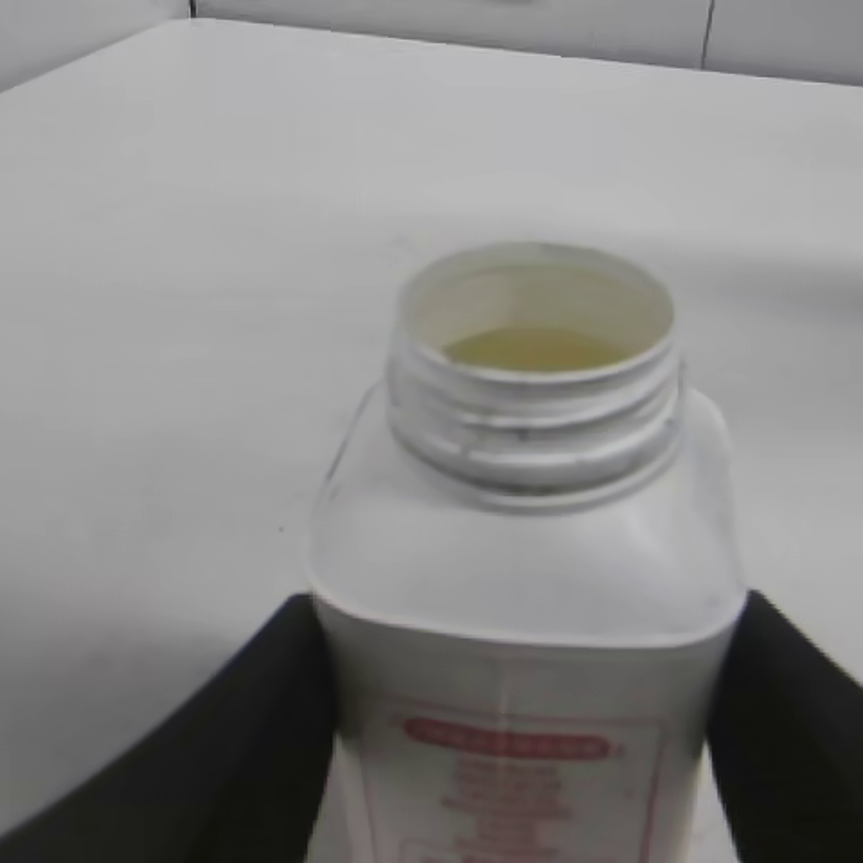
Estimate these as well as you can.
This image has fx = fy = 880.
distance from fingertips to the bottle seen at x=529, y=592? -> 2.3 centimetres
